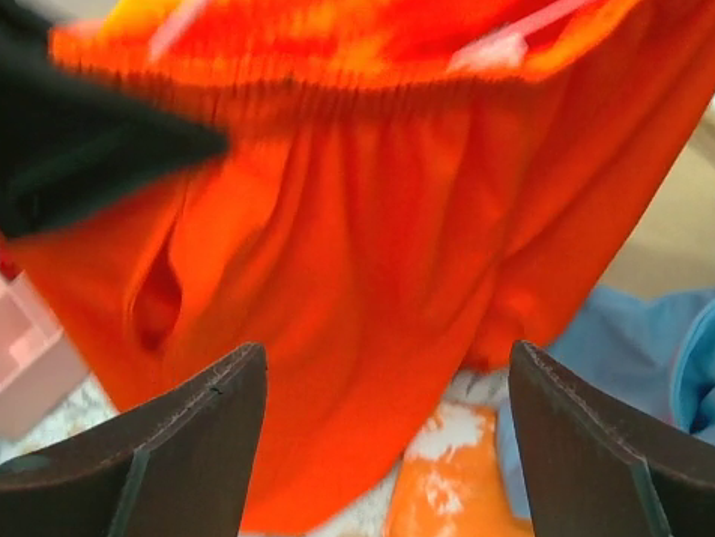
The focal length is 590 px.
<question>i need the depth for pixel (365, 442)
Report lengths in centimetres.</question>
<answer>47 centimetres</answer>
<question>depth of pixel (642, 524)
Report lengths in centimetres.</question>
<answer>7 centimetres</answer>
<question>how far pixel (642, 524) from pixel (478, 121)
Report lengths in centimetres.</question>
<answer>21 centimetres</answer>
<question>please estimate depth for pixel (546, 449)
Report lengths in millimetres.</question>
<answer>111 millimetres</answer>
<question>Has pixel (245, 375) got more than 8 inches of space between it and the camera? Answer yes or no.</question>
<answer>no</answer>
